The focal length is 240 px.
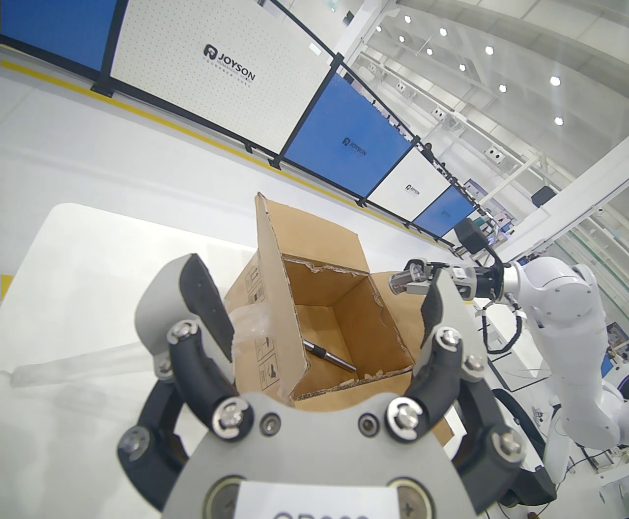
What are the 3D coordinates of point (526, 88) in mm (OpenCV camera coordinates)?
(5568, -4636, 5766)

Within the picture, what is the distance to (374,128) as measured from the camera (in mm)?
2533

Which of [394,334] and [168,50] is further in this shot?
[168,50]

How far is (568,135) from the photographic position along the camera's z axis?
17.233ft

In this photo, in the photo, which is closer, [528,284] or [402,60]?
[528,284]

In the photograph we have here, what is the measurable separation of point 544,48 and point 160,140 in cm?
845.5

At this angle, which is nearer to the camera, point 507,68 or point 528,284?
point 528,284

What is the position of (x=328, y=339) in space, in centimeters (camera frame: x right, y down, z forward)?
(2.4, 19.5, 57.2)

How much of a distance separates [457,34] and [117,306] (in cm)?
948.9

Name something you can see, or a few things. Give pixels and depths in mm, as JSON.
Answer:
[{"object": "slim metal rod", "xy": [328, 356], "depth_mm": 520}, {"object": "box", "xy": [315, 276], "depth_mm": 500}]

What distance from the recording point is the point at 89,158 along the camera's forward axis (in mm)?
1177

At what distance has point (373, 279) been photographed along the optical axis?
579mm

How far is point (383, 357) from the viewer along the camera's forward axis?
511 millimetres

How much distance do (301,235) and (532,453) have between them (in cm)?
203.7

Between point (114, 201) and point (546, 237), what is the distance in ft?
21.133

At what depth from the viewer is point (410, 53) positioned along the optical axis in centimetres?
658.4

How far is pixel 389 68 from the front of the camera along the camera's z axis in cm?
642.9

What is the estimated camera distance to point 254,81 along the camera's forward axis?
73.36 inches
